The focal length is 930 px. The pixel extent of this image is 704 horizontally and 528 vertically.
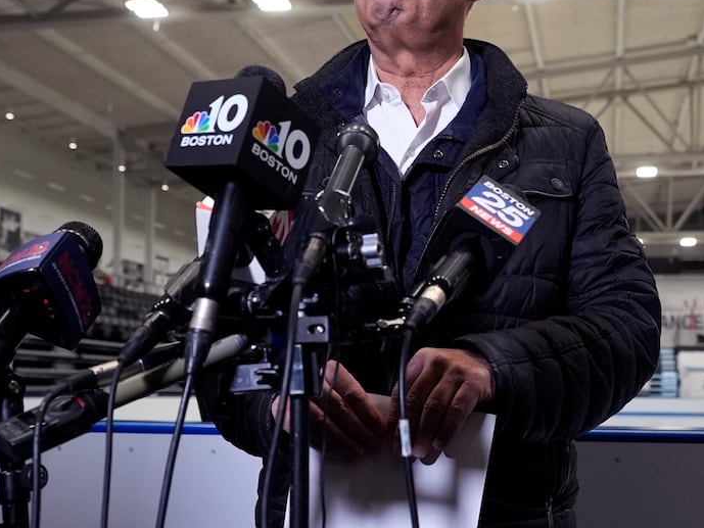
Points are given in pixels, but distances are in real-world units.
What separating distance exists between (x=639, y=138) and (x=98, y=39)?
8.97 m

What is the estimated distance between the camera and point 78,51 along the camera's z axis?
11919 mm

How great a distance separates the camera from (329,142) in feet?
3.19

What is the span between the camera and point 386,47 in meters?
1.01

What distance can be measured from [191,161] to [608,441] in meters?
1.13

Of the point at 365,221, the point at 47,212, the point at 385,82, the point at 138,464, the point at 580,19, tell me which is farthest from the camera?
the point at 47,212

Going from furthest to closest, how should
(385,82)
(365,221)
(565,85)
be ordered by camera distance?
1. (565,85)
2. (385,82)
3. (365,221)

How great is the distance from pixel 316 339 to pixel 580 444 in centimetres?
105

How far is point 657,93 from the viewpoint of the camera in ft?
45.6

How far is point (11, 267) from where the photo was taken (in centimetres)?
72

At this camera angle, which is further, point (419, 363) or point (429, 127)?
point (429, 127)

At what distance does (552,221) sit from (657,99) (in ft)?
46.2

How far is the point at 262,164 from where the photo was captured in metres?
0.63

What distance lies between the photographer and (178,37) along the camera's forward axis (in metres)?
11.3

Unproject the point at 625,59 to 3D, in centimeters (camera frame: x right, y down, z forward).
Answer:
(353, -260, 1210)

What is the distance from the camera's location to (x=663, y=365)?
1179 centimetres

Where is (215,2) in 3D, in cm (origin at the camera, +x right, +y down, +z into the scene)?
(-125, -239, 894)

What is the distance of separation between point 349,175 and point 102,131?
591 inches

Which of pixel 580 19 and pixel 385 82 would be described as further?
pixel 580 19

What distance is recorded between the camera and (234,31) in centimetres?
1106

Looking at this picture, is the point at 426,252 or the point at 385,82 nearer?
the point at 426,252

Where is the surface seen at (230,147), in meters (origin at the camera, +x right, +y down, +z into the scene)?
(-0.08, -0.07, 0.61)
